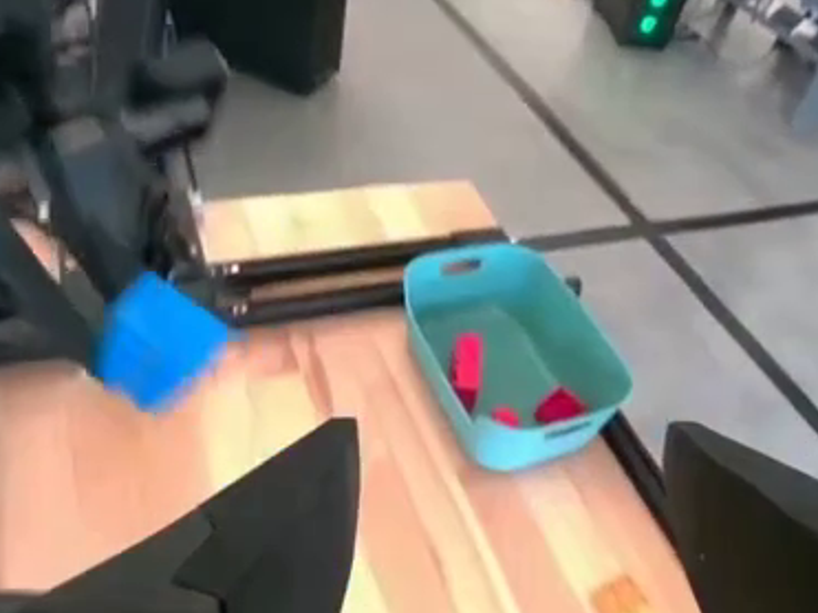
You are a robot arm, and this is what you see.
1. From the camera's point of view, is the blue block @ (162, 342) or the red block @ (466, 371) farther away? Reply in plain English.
The red block is the farther one.
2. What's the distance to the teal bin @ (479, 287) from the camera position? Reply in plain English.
I'd estimate 708 millimetres.
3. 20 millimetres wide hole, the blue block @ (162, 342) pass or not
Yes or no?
No.
